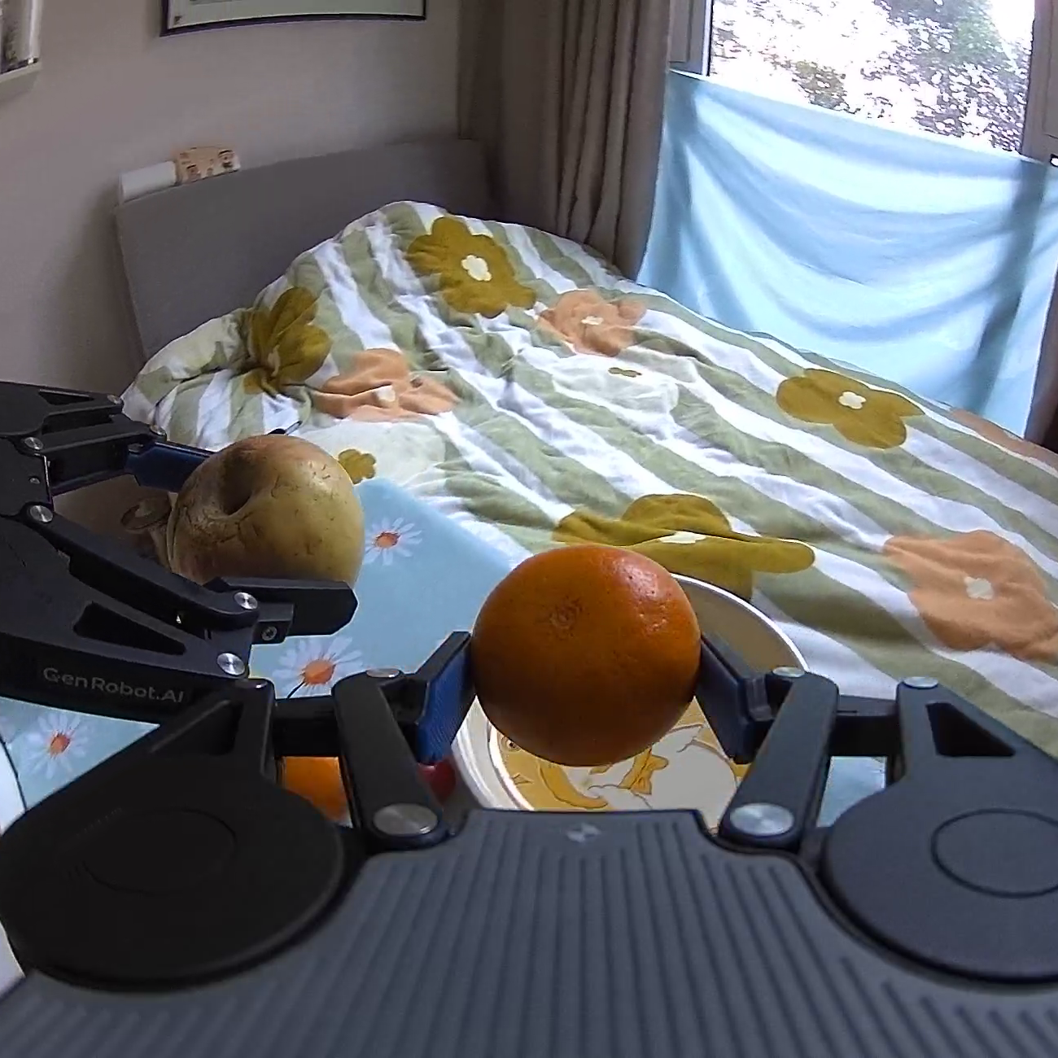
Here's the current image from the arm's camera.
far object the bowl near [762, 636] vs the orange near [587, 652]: bowl
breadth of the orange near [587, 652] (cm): 4.9
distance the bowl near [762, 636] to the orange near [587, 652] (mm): 260
